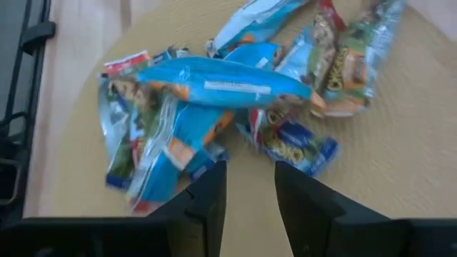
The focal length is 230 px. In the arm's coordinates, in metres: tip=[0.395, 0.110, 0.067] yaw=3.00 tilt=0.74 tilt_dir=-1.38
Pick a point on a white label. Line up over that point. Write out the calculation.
White label: at (243, 88)
Spot straight below the gripper: (272, 186)
Gap right in the image ≈ -0.009 m
Gap up in the image ≈ 0.057 m
Image right, in the arm's axes = (cos(yaw), sin(yaw)) = (cos(3.00), sin(3.00)) = (-0.990, 0.141)
Image up, in the arm's axes = (-sin(yaw), cos(yaw)) = (-0.141, -0.990)
Move = gap right · image right + gap up · image up = -0.009 · (-0.990, 0.141) + 0.057 · (-0.141, -0.990) = (0.001, -0.058) m
Goal = tip + move = (0.395, 0.110) + (0.001, -0.058) = (0.396, 0.052) m
Distance to move = √(0.001² + (-0.058)²) = 0.058 m
Already lined up (within 0.02 m)? 0.058 ≥ 0.02, so no
